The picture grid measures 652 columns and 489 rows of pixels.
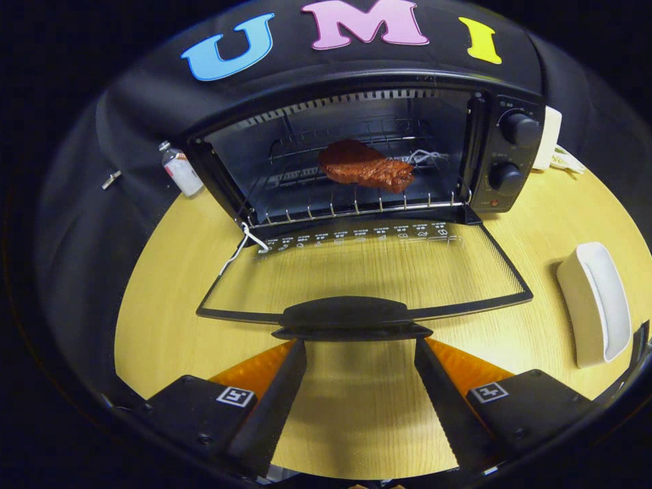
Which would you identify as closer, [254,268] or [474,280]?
[474,280]

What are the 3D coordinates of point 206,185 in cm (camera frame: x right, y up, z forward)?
(-12.9, 7.2, 20.5)

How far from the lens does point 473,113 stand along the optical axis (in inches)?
4.45

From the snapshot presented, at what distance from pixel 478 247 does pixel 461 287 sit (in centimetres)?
6.1

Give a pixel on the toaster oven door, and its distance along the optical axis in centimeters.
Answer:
(363,271), 22.0 centimeters

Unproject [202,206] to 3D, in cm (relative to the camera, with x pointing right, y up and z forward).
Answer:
(-26.5, 9.3, 41.7)

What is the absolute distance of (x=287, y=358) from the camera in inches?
4.58

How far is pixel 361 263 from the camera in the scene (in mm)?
227

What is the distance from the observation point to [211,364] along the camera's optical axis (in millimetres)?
196

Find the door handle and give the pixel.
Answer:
[350, 316]

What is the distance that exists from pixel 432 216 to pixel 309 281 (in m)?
0.15

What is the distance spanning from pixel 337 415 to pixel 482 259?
22.5cm

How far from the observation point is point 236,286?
9.99 inches

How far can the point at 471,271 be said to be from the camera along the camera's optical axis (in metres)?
0.19

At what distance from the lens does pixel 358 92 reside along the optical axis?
0.12 m

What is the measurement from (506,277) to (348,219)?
0.19 m

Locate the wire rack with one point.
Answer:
[357,207]

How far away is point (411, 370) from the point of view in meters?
0.15

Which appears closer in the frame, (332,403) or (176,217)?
(332,403)

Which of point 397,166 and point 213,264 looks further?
point 213,264
